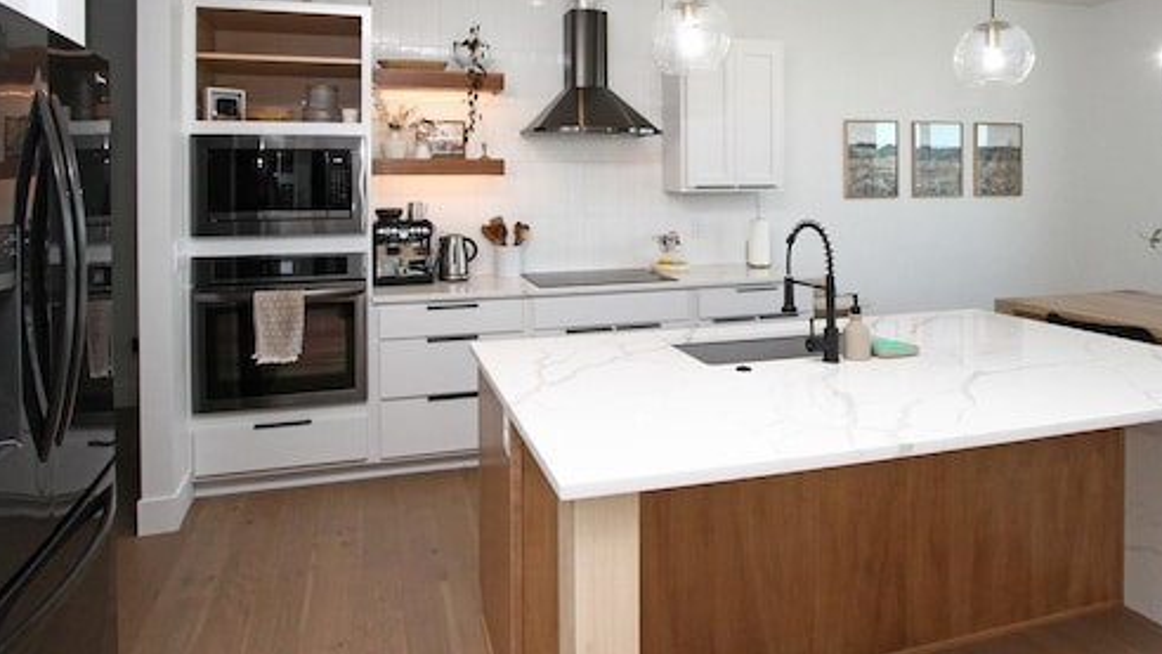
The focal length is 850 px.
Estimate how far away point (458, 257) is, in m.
4.45
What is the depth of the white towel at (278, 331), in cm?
371.9
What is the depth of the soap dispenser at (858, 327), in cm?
234.8
